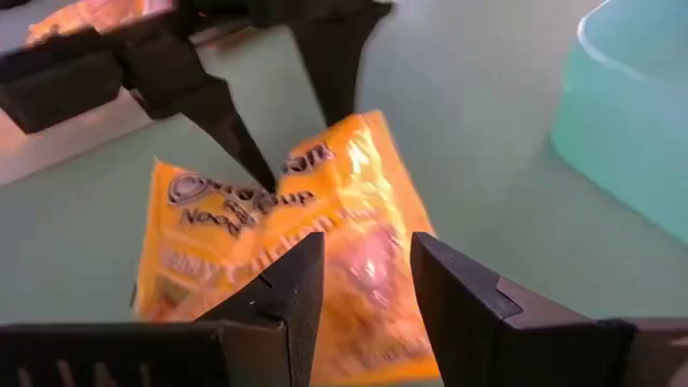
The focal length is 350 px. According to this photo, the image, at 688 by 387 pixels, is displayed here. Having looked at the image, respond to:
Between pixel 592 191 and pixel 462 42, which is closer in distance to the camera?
pixel 592 191

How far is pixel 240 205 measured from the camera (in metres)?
0.15

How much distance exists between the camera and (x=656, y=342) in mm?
36

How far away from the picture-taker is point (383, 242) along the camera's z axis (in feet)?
0.46

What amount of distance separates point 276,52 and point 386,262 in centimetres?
19.9

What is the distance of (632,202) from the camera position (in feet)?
0.51

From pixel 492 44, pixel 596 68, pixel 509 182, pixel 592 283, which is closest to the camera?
pixel 596 68

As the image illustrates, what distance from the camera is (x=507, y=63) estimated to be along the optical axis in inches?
8.67

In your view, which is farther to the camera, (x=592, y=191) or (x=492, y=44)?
(x=492, y=44)

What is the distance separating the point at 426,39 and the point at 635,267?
18.2cm

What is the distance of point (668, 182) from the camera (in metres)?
0.13

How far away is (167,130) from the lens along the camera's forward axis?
245 mm

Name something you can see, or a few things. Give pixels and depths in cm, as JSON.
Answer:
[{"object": "packet", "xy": [366, 269], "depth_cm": 13.3}]

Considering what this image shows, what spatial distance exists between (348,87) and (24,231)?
225 mm

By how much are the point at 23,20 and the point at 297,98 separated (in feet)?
1.13

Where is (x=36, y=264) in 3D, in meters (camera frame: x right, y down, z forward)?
(-0.183, 0.042, 0.208)

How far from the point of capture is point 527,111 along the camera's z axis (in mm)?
200

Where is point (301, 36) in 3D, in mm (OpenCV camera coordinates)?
(-20, -76, 170)
